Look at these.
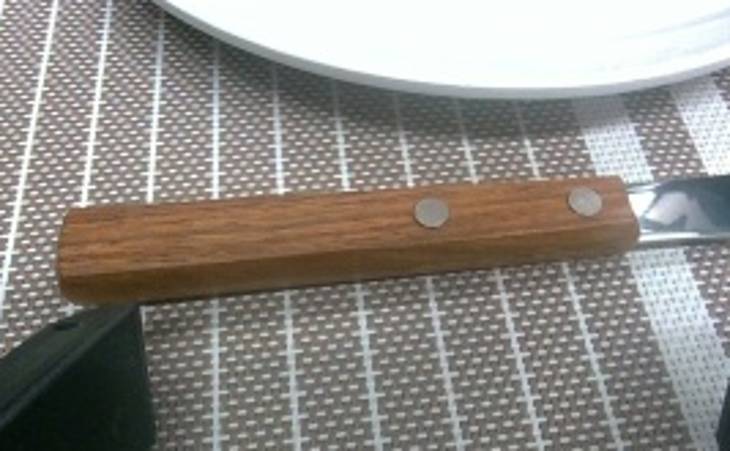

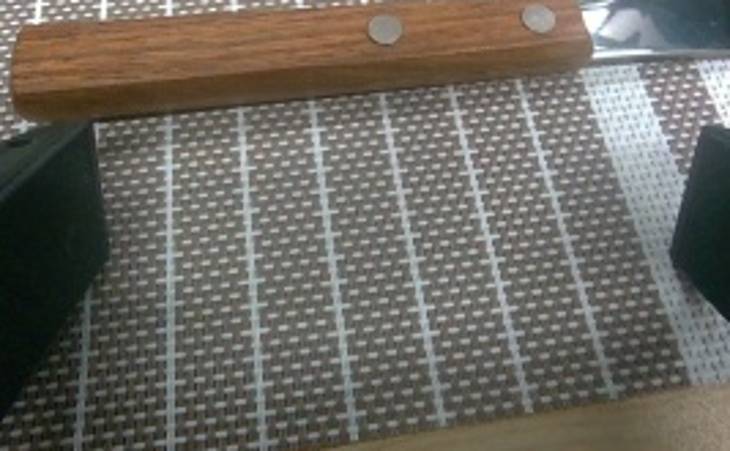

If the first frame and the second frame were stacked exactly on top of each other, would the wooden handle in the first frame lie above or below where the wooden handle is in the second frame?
Below

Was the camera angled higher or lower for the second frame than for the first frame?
Lower

